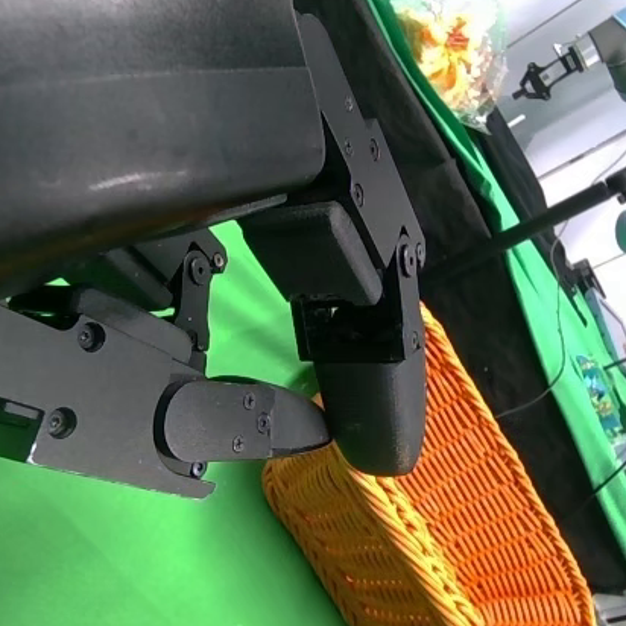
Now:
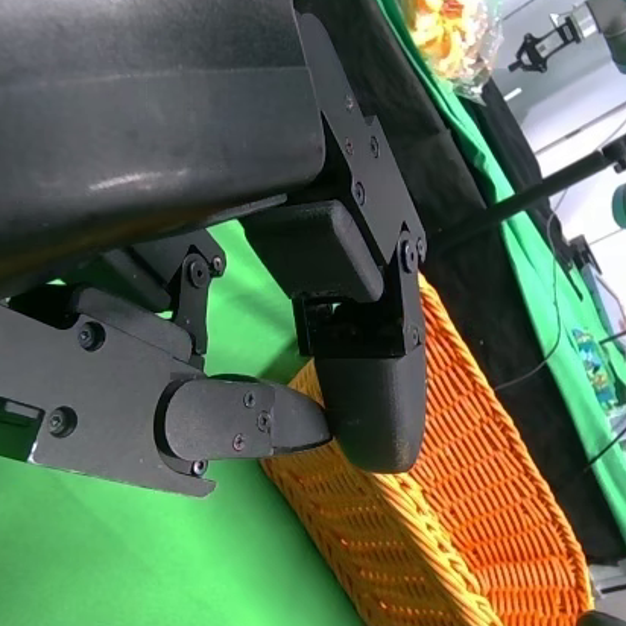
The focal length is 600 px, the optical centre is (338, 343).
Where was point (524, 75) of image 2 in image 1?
[528, 102]
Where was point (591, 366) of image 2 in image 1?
[596, 393]
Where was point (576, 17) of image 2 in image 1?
[579, 47]
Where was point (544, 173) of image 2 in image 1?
[548, 201]
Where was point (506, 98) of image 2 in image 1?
[510, 124]
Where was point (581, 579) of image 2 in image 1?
[586, 615]
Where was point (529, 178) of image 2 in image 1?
[533, 204]
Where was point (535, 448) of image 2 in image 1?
[539, 479]
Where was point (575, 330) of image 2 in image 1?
[579, 357]
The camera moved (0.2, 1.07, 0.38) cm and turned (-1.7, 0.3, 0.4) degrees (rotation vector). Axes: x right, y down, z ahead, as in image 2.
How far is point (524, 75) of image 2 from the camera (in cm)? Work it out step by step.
Same point in image 1: (528, 102)
Lens distortion: small
Without the rotation = (528, 102) rotated by (1.7, -0.3, -0.4) degrees = (525, 80)
Shift in y = 80 - 75 = 5 px, too small to triangulate
Depth ~ 134.2 cm
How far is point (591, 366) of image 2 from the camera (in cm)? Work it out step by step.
Same point in image 1: (596, 393)
Lens distortion: small
Without the rotation = (596, 393) rotated by (1.7, -0.3, -0.4) degrees = (592, 373)
Shift in y = 373 - 366 = 7 px, too small to triangulate
Depth ~ 95.1 cm
